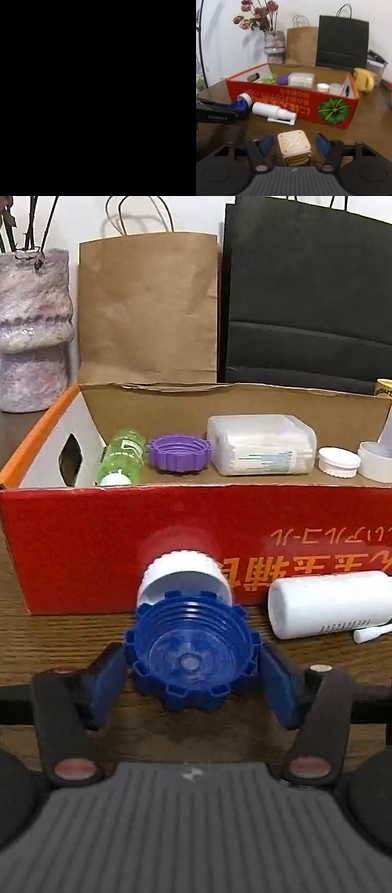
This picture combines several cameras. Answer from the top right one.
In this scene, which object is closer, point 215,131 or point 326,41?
point 215,131

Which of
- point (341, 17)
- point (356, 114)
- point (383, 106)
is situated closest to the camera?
point (356, 114)

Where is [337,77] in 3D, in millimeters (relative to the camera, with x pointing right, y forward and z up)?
(156, 379, 76)

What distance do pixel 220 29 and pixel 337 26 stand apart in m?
1.175

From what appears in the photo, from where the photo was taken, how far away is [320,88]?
0.360 meters

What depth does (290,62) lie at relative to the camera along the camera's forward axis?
66.1 cm

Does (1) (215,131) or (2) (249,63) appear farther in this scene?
(2) (249,63)

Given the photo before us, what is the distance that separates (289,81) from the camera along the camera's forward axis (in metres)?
0.383

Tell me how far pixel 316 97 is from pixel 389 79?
619 mm

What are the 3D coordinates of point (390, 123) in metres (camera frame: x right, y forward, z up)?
(0.262, 0.214, -0.060)

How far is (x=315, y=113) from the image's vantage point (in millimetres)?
213

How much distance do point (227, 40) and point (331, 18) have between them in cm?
99.6

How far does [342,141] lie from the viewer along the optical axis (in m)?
0.178

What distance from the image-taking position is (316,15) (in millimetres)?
525

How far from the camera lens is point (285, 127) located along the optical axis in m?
0.212

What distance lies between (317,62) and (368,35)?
29.9 cm

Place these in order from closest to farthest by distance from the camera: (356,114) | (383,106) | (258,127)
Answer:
(258,127) → (356,114) → (383,106)

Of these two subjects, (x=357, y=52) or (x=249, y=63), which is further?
(x=249, y=63)

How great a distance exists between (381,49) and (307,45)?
43.7cm

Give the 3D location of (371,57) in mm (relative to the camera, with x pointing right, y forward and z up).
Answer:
(372, 425, 209)

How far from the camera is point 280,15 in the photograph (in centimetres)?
60.8

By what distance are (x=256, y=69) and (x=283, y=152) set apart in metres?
0.350

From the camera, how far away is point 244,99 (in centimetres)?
24.3
